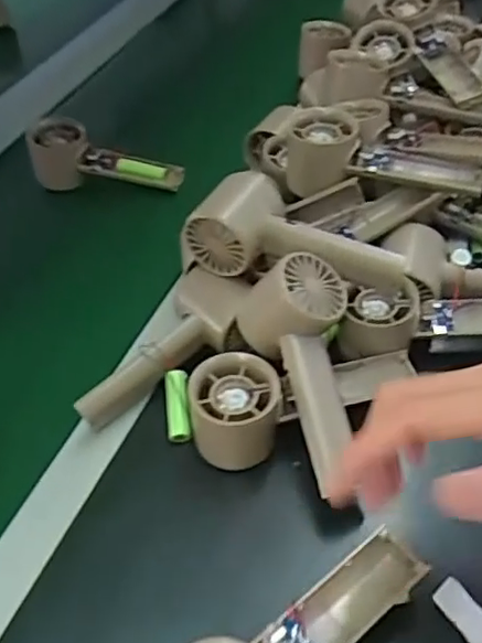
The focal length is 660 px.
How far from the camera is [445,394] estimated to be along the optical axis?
0.27 meters

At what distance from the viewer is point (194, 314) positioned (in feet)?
1.59

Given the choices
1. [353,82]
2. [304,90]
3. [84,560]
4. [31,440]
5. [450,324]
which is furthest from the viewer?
[31,440]

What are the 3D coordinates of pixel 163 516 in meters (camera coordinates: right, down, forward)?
(-0.051, 0.128, 0.435)

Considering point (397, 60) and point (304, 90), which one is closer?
point (397, 60)

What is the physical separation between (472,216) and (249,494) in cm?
30.2

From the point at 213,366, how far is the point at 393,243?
182 millimetres

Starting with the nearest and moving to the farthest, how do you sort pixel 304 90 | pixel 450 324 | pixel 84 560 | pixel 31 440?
pixel 84 560
pixel 450 324
pixel 304 90
pixel 31 440

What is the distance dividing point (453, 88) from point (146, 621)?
0.51 meters

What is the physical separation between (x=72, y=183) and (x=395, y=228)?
0.36m

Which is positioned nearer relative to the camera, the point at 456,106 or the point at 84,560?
the point at 84,560

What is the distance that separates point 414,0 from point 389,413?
20.41 inches

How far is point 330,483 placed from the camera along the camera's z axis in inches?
15.65

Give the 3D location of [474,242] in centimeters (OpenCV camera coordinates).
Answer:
(19.8, -6.7, 54.9)

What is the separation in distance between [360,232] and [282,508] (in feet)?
0.72

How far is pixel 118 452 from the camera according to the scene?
1.468 feet

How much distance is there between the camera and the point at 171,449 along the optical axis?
457 mm

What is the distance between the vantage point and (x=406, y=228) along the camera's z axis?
1.672ft

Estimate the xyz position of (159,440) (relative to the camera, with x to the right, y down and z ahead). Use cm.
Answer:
(-5.6, 8.2, 45.9)

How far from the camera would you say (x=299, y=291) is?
0.42 m

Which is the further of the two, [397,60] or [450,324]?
[397,60]

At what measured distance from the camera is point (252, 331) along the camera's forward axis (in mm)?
455

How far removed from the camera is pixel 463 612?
33.7 cm
